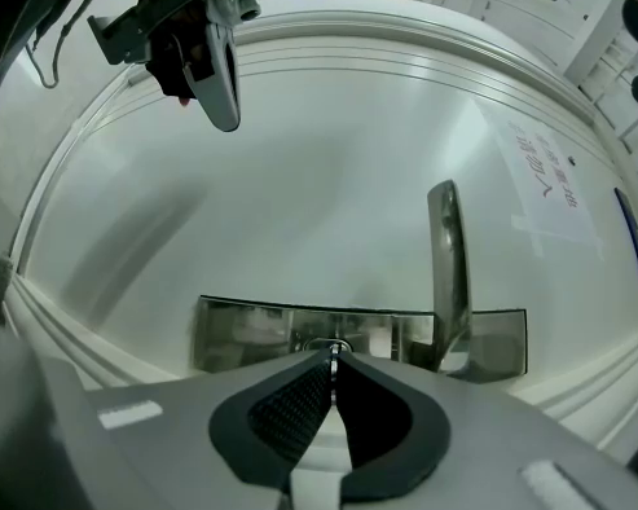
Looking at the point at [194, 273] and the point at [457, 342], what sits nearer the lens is the point at [457, 342].
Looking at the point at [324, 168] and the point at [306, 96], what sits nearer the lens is the point at [324, 168].
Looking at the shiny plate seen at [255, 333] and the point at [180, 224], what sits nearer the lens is the shiny plate seen at [255, 333].
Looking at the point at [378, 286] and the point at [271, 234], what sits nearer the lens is the point at [378, 286].
